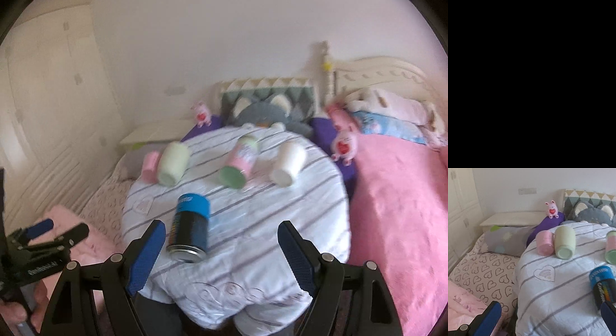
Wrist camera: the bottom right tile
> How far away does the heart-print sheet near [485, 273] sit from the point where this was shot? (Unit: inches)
Depth: 40.7 in.
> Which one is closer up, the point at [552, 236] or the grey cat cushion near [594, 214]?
It's the point at [552, 236].
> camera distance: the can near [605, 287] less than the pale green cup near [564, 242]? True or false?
true
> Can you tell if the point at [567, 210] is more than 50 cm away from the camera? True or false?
true
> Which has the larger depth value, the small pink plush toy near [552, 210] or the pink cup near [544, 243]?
The small pink plush toy is deeper.
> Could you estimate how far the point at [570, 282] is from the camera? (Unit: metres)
Roughly 0.304 m.
